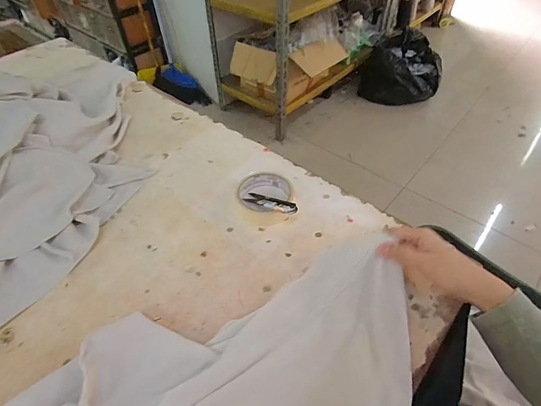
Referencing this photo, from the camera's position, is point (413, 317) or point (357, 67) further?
point (357, 67)

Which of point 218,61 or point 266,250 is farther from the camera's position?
point 218,61

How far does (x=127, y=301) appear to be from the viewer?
1.394 ft

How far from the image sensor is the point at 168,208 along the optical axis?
20.41 inches

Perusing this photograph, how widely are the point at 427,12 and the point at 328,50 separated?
1.26m

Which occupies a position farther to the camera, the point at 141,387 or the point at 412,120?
the point at 412,120

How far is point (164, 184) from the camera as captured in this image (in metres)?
0.56

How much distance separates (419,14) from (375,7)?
2.246 feet

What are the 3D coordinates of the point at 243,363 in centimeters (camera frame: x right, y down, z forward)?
(-2.7, 16.3, 33.9)

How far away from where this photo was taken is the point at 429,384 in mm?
371

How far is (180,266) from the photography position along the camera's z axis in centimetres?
45.3

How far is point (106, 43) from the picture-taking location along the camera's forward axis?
77.16 inches

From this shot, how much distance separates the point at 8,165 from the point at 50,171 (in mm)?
51

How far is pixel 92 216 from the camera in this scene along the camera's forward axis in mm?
497

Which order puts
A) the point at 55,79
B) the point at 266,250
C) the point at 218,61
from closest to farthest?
the point at 266,250, the point at 55,79, the point at 218,61

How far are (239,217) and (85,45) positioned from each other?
2.37 meters

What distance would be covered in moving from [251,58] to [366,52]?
0.69 m

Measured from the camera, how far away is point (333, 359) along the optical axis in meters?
0.34

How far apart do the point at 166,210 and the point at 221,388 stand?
281 mm

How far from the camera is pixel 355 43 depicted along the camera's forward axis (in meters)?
1.82

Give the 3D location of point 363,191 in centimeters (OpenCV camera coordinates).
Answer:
(44.7, -5.7, 160.4)

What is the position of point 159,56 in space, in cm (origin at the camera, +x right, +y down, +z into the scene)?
(-64.5, -85.1, 194.6)

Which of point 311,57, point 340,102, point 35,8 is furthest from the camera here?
point 35,8
